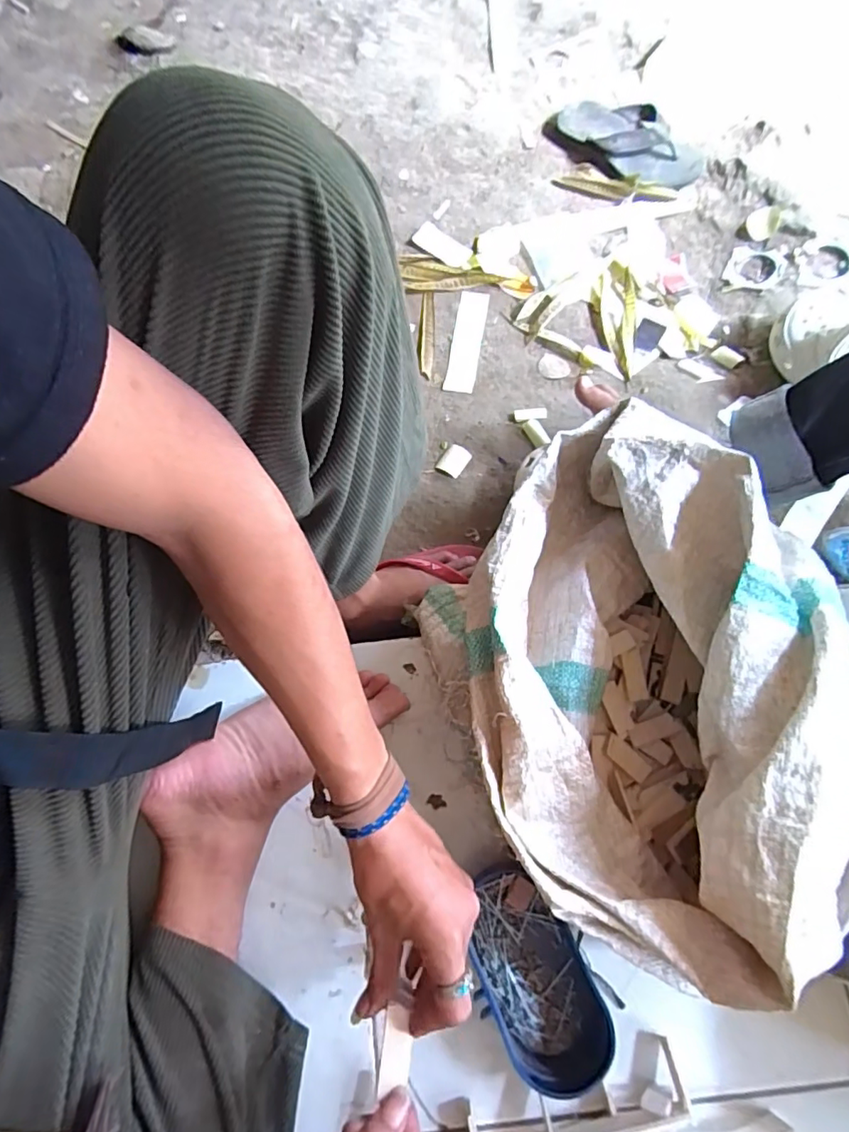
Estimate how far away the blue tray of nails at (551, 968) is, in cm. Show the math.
Endpoints: (485, 870), (582, 1095)
Actual size ≈ 20.0 cm
Size in the image = sqrt((582 - 485)^2 + (1095 - 870)^2) = 245 px
Focal length ≈ 540 px
Distance from the camera = focal length * actual size / size in the image = 540 * 20.0 / 245 = 44.1 cm
